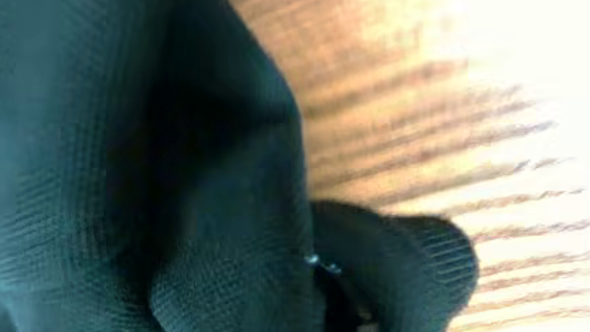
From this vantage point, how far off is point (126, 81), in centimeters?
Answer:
Looks like 7.6 centimeters.
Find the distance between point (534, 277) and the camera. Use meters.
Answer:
It's about 0.105 meters away.
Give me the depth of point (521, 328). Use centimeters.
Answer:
Around 11.5 centimeters.
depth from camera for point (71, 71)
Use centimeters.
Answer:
Somewhere near 7.4 centimeters.
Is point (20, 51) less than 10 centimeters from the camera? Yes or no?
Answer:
yes
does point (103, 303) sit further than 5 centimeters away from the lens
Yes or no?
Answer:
yes
